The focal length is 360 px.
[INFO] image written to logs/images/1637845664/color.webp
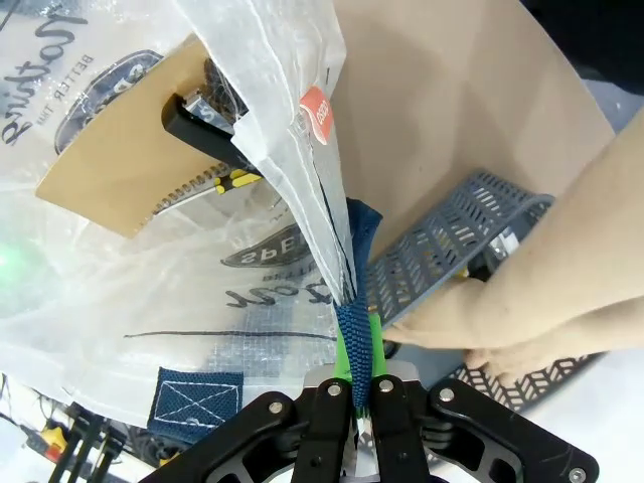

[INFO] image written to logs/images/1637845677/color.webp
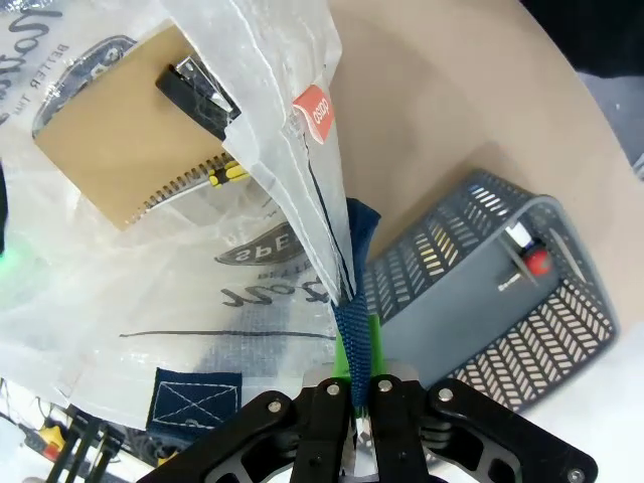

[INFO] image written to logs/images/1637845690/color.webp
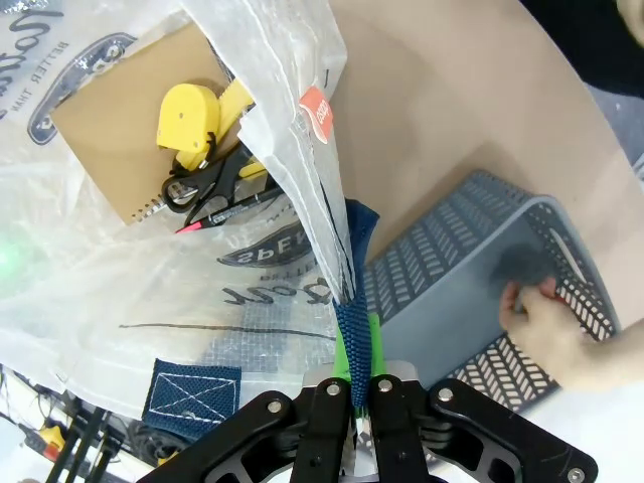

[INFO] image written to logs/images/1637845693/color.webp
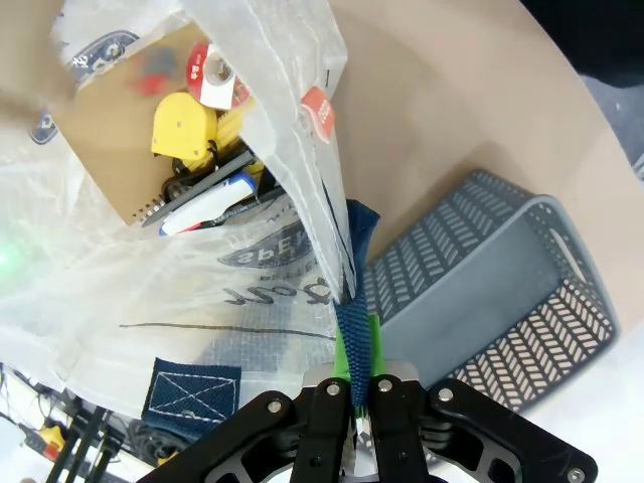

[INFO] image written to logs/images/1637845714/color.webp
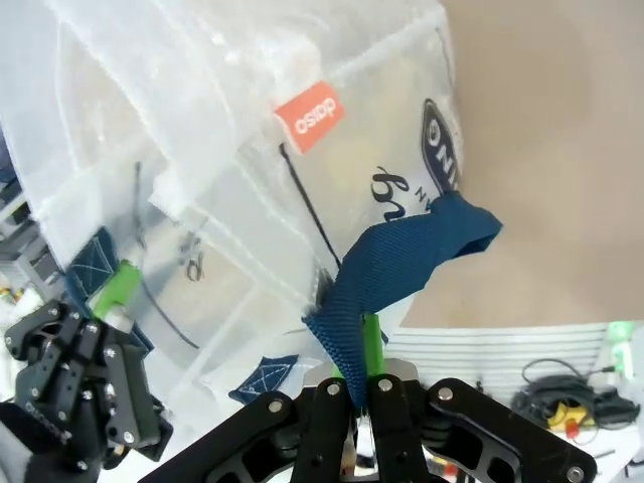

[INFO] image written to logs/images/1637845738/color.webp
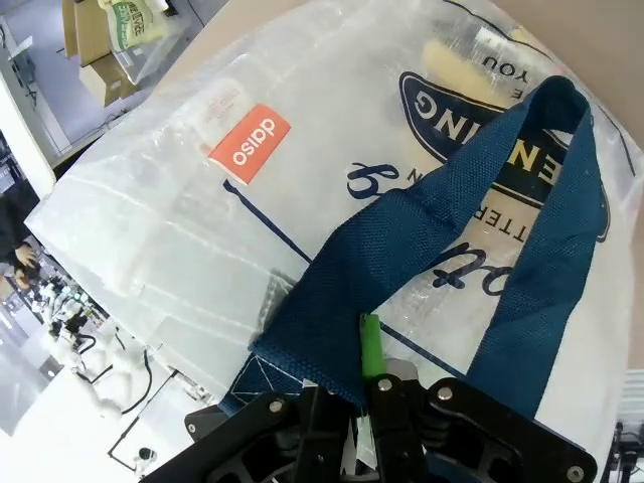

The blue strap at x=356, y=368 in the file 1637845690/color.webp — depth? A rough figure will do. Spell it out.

One hundred six millimetres

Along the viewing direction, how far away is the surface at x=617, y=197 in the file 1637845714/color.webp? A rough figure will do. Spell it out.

Two hundred eighty-seven millimetres

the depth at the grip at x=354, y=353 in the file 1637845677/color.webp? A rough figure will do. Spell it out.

One hundred seven millimetres

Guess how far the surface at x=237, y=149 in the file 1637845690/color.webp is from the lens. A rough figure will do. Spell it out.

Two hundred ninety-six millimetres

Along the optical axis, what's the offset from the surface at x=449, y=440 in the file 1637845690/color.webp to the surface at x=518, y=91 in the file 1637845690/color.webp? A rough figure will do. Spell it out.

Two hundred sixteen millimetres

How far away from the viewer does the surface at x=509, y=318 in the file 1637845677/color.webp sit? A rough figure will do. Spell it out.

Four hundred twenty-two millimetres

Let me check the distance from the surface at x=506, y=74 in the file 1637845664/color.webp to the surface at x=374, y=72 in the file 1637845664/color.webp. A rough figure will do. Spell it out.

One hundred thirty-four millimetres

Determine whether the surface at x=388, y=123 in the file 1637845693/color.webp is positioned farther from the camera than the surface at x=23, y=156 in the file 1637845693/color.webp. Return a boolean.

True

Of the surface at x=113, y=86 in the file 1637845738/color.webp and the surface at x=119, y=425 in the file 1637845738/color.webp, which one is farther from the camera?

The surface at x=119, y=425 in the file 1637845738/color.webp

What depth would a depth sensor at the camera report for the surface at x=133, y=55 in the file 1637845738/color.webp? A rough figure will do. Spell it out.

One thousand six hundred forty-three millimetres

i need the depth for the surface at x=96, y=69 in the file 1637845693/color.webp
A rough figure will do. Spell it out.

Two hundred twelve millimetres

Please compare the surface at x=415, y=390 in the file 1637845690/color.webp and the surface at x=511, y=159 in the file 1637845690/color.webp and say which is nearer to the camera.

The surface at x=415, y=390 in the file 1637845690/color.webp

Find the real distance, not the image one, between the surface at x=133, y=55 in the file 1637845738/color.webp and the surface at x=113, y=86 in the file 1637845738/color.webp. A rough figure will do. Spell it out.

Two hundred twenty-six millimetres

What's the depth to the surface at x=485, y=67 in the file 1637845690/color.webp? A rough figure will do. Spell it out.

Two hundred ninety-eight millimetres

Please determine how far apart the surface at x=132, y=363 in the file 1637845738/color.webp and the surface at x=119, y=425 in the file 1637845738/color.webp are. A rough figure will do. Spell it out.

Six hundred twenty millimetres

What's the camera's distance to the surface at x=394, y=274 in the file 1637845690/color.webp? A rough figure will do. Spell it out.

Three hundred twenty-seven millimetres

